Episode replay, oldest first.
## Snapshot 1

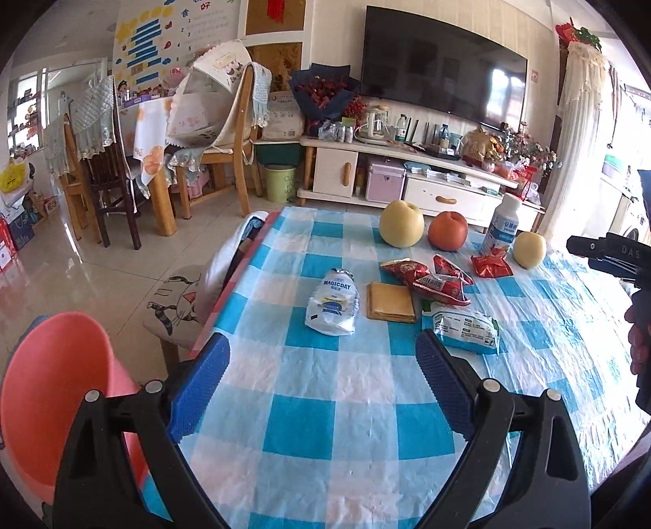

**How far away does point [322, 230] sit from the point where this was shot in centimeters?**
Roughly 44cm.

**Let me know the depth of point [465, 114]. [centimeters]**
About 127cm.

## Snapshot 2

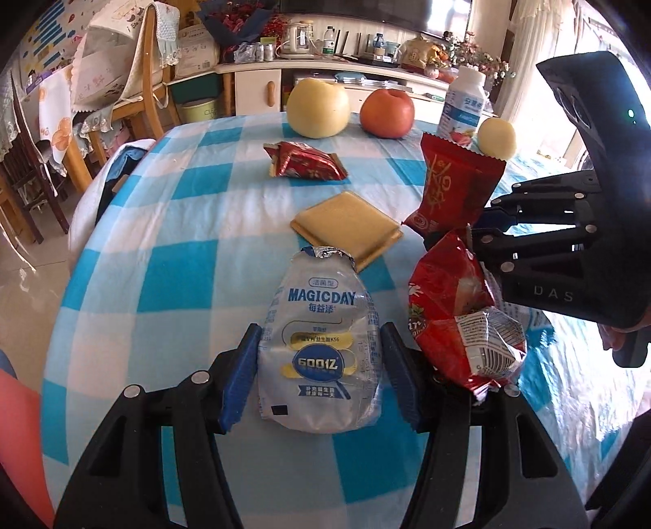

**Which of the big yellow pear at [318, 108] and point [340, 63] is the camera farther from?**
Point [340, 63].

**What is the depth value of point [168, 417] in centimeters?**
Around 6cm.

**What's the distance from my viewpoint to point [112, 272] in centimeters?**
Approximately 14cm.

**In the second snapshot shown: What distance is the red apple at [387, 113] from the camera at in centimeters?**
It's about 26cm away.

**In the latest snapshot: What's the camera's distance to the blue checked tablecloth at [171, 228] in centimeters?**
Depth: 17cm.

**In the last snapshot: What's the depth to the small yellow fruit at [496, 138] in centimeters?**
That's 29cm.

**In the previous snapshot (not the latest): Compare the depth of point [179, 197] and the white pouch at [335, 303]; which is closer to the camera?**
That would be the white pouch at [335, 303].

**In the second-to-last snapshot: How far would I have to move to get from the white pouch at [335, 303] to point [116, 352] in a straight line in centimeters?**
It comes to 88cm.

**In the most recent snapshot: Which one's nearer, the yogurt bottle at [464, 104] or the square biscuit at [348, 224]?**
The square biscuit is closest.

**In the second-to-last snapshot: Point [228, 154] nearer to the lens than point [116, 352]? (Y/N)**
N.

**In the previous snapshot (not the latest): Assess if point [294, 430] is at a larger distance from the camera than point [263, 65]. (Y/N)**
N.

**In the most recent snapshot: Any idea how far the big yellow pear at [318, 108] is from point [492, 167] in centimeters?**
Approximately 20cm.

